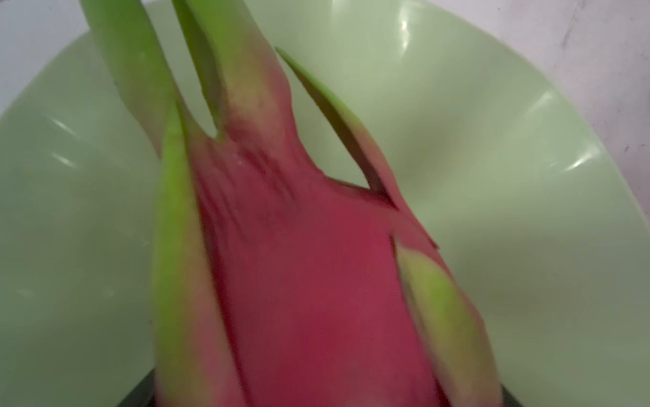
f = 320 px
How far is point (17, 315) from where the picture was taken?
A) 6 inches
B) 4 inches
C) 15 inches
D) 10 inches
B) 4 inches
Find which of point (96, 164) and point (446, 213) lies farther from the camera.
A) point (96, 164)
B) point (446, 213)
B) point (446, 213)
point (401, 225) further from lens than point (102, 183)
A) No
B) Yes
A) No
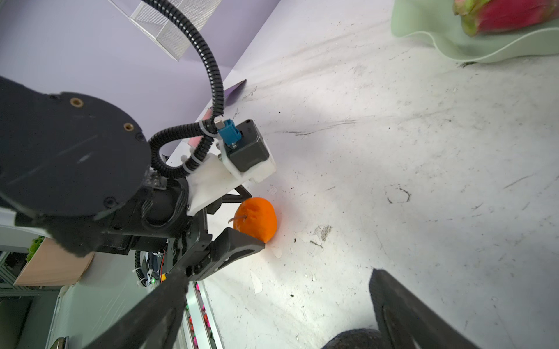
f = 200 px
How far is point (196, 12) from where the picture was taken?
A) 17 inches
B) 39 inches
C) 59 inches
D) 26 inches
A) 17 inches
Find which of point (390, 205) and point (272, 60) lies farther from the camera.
A) point (272, 60)
B) point (390, 205)
A) point (272, 60)
point (284, 46) further from lens than point (310, 255)
A) Yes
B) No
A) Yes
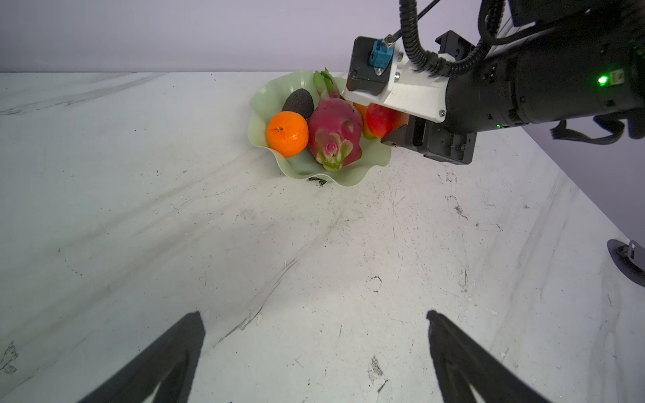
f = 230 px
How far is point (459, 195) from where the picture was taken?
A) 9 inches
B) 16 inches
B) 16 inches
point (554, 242) further from lens than point (225, 197)
A) No
B) Yes
B) Yes
